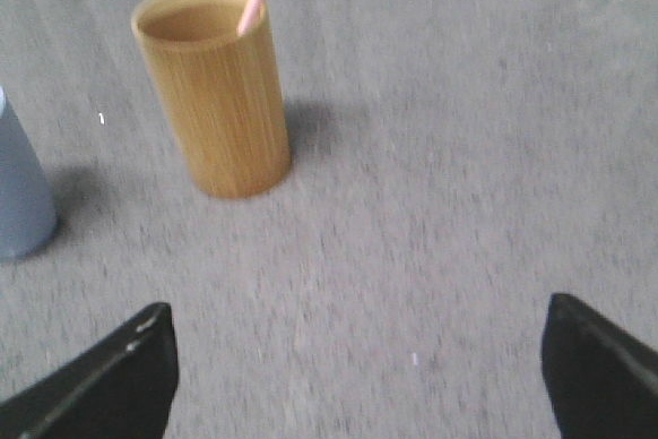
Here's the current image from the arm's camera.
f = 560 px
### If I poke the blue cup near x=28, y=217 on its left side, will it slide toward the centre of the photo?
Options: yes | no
yes

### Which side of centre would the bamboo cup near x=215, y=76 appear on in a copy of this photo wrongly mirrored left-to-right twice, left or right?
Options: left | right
left

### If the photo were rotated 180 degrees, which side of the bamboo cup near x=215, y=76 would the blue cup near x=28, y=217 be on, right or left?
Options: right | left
right

